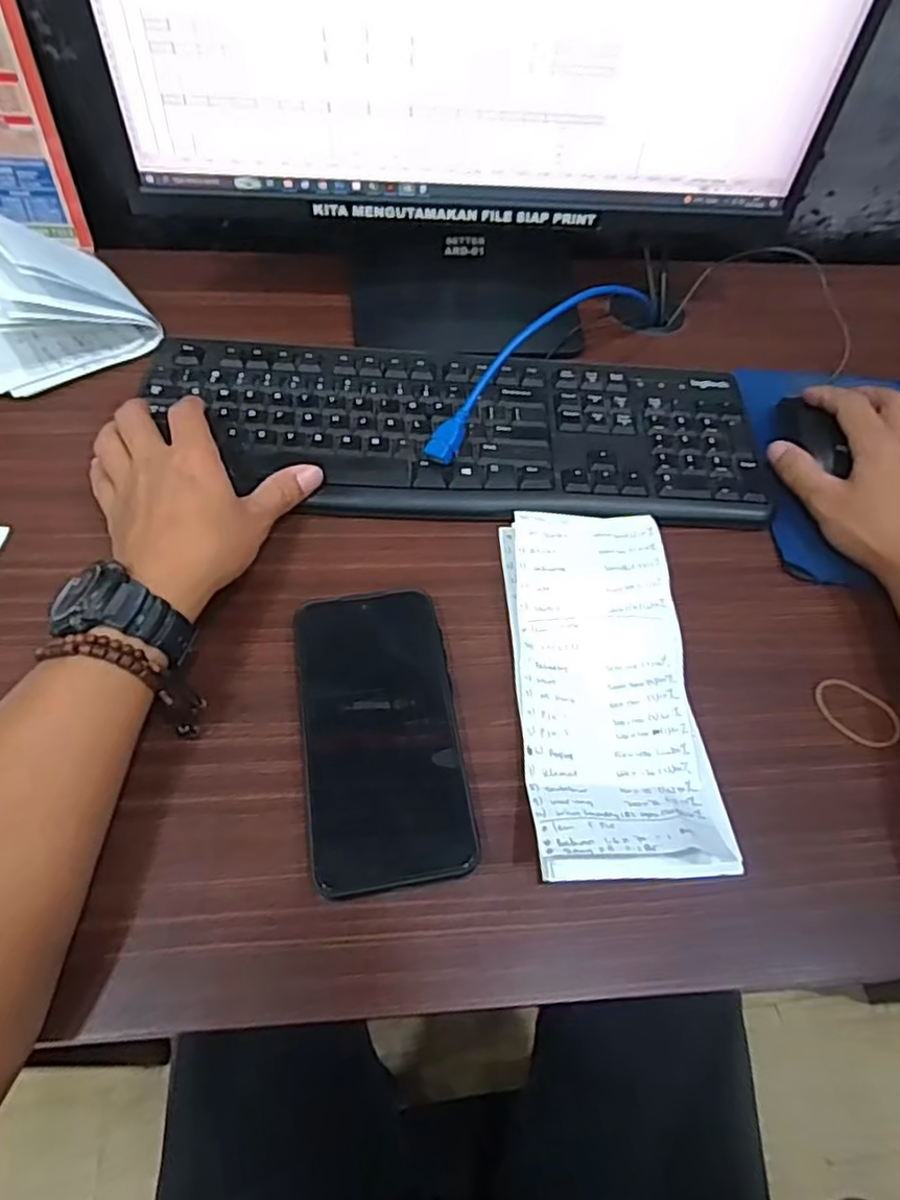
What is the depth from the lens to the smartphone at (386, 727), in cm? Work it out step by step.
Opposite edges: (350, 597), (401, 888)
Actual span across the line of sight ≈ 15.4 cm
Apparent span = √((401 - 350)² + (888 - 597)²) = 295 px
Focal length ≈ 680 px
Distance from the camera = focal length · actual span / apparent span = 680 · 15.4 / 295 = 35.5 cm
